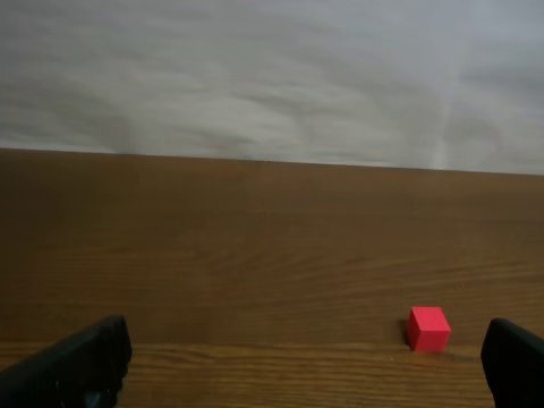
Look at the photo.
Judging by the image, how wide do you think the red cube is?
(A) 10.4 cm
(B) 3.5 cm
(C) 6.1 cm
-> B
